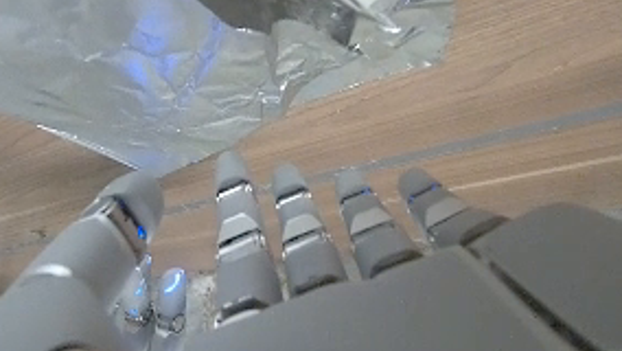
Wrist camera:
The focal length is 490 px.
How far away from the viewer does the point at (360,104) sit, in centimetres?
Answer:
Approximately 29.6 cm.
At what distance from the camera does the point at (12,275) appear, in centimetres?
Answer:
Approximately 68.3 cm.
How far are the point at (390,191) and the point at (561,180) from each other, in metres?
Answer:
Approximately 0.150 m.
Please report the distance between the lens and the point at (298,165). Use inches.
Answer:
Approximately 14.9 in.
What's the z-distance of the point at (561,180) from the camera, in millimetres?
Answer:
Approximately 458 mm.
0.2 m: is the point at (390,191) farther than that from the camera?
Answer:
Yes.
